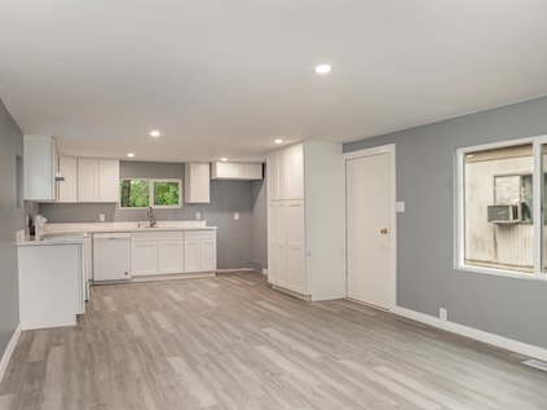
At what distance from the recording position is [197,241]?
313 inches

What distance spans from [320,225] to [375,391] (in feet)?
10.5

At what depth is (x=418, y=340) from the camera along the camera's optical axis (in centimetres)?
412

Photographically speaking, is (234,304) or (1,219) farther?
(234,304)

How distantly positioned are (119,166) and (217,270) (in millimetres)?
2914

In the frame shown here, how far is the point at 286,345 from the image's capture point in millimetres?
3942

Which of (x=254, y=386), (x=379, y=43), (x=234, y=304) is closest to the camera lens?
(x=379, y=43)

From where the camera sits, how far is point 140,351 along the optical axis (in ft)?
12.3

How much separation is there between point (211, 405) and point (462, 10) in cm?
275

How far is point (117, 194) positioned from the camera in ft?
24.5

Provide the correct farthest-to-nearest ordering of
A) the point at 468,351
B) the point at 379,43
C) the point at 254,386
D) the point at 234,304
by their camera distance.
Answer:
the point at 234,304, the point at 468,351, the point at 254,386, the point at 379,43

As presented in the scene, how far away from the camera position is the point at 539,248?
3777mm

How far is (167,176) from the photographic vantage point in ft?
27.1

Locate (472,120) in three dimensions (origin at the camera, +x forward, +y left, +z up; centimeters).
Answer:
(437, -202, 85)

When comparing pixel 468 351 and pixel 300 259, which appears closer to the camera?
pixel 468 351

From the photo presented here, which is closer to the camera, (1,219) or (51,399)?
(51,399)

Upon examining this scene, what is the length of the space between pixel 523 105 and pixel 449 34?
6.40 feet

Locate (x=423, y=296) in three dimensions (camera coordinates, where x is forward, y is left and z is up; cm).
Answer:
(483, -173, -108)

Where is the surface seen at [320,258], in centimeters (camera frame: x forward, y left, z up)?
(596, -66, -78)

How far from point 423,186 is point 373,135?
41.8 inches

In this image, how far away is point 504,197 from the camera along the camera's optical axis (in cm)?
416

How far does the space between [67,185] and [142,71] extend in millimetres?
5048

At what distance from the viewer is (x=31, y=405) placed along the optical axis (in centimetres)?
263
